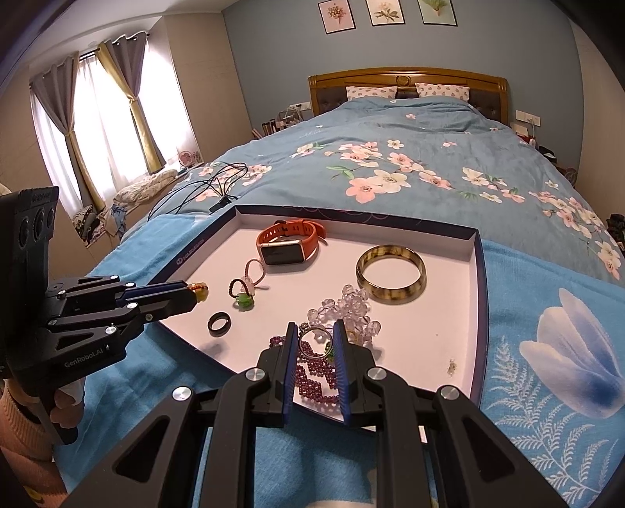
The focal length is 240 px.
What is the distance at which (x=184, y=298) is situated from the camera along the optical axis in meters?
0.151

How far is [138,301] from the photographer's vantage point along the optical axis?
12.7 cm

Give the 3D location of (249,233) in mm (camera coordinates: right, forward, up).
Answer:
(-85, 305, 48)

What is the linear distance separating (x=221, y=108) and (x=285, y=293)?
2.779 metres

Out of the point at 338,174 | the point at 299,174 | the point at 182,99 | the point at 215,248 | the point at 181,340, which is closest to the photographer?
the point at 181,340

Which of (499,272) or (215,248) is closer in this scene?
(499,272)

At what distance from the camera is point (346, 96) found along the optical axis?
5.610 ft

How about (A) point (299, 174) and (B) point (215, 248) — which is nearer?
(B) point (215, 248)

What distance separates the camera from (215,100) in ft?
6.428

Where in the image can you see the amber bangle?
[391, 278]

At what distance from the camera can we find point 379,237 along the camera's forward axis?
0.236m

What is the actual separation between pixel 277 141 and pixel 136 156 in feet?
6.002

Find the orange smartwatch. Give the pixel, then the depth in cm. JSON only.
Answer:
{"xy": [287, 246], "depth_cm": 22.7}

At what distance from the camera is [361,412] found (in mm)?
67

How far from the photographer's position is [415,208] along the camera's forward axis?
1.319ft

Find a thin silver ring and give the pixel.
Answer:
[313, 343]

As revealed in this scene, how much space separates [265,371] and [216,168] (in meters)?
1.152

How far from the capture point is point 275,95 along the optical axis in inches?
82.64

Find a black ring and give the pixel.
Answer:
(219, 323)

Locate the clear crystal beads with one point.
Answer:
(344, 309)

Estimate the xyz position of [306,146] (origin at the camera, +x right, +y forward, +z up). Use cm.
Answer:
(-3.0, 81.7, 46.6)

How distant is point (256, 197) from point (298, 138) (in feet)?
2.207
